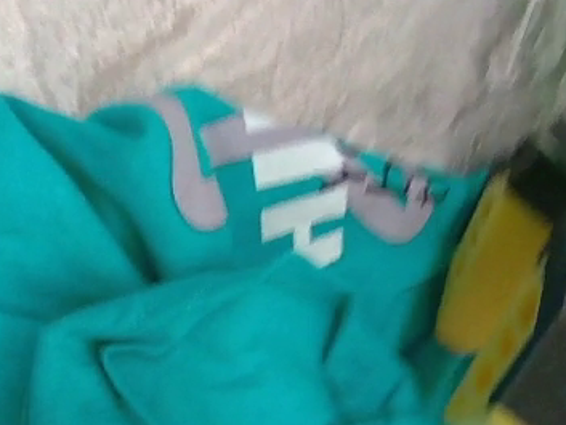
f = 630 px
**Compute the depth of point (428,178) in camera coordinates. Answer in cm. Tell me briefly.**
22.8 cm.

**Depth of point (335,87) from the viewer? Answer in cm. Tell me briefly.**
About 21.8 cm from the camera.

**How far does point (270,4) lie from the point of view of this shot? Answer in cm. Tell me briefly.**
20.0 cm or so.

